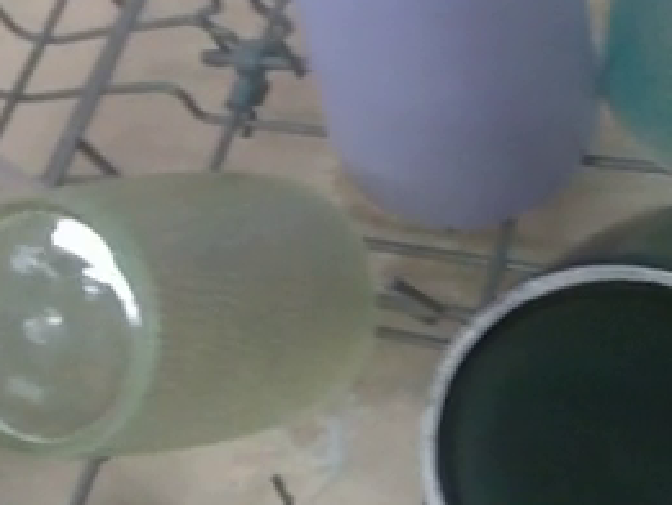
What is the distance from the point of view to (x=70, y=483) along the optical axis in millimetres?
357

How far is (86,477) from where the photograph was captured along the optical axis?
31.7cm

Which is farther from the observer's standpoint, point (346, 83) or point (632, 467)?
point (346, 83)

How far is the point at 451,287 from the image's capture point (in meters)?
0.349

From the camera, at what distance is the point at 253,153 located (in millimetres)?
402

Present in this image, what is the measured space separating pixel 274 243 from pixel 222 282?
1.17 inches

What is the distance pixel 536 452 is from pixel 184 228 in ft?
0.294

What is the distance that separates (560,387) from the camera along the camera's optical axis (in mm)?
190

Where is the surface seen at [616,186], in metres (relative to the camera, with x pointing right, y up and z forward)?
(0.095, 0.022, 0.346)

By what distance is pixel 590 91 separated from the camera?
287 mm

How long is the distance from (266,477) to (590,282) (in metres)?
0.182

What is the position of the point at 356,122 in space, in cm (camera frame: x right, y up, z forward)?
(0.5, 3.5, 26.9)

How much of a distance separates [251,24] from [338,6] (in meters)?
0.224

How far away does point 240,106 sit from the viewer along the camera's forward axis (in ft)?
1.203

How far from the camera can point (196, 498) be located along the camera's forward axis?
34.0cm

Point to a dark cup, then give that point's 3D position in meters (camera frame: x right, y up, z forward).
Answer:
[647, 480], at (0.057, -0.041, 0.186)

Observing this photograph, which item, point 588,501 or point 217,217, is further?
point 217,217

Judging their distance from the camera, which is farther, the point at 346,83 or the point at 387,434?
the point at 387,434
